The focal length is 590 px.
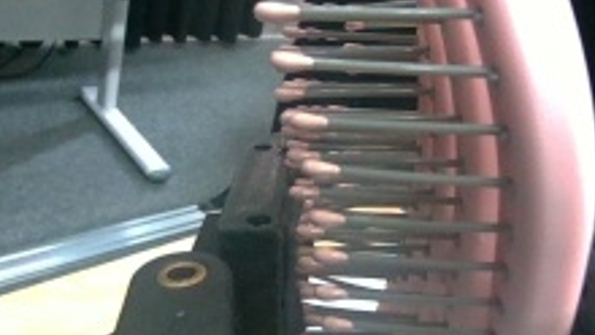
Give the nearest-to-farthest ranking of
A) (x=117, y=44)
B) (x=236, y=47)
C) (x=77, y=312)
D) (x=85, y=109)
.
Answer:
(x=77, y=312), (x=117, y=44), (x=85, y=109), (x=236, y=47)

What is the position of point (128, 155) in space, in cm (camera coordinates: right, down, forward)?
(-47.9, -3.5, 169.7)

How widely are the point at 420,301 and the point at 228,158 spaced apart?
176.4 cm

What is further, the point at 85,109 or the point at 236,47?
the point at 236,47

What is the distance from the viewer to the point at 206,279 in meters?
0.074

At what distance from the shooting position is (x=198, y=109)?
2038 millimetres

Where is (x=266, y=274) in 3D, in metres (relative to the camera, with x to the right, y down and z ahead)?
(-0.004, 0.014, 0.080)

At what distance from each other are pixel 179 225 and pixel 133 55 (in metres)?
0.992

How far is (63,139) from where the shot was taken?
1.687 meters

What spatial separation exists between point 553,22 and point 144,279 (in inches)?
2.22

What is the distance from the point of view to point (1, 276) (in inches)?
48.67

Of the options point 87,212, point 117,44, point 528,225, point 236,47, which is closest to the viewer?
point 528,225

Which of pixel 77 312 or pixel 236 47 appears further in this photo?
pixel 236 47

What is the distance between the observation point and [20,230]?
1.354 metres

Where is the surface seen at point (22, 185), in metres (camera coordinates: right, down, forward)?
(-0.680, 0.044, 1.488)

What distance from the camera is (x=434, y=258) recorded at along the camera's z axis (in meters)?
0.075

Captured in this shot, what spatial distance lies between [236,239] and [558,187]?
4.1 centimetres

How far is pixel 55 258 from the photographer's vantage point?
4.313 feet

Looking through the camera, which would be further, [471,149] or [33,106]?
[33,106]

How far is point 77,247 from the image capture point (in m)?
1.359

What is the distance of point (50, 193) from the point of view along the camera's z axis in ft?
4.879

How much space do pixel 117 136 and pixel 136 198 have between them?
0.254 m

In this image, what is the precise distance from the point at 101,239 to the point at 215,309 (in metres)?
1.414
